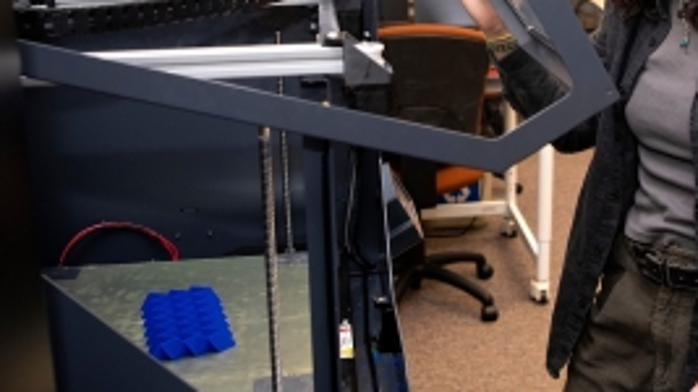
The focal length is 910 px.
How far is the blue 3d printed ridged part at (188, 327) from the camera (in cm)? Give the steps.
Endpoints: (144, 333), (228, 320)
Actual span ~ 9.6 cm
Apparent span = sqrt((228 - 144)**2 + (333 - 320)**2) = 85 px
Depth = focal length * actual span / apparent span = 910 * 9.6 / 85 = 102.8 cm
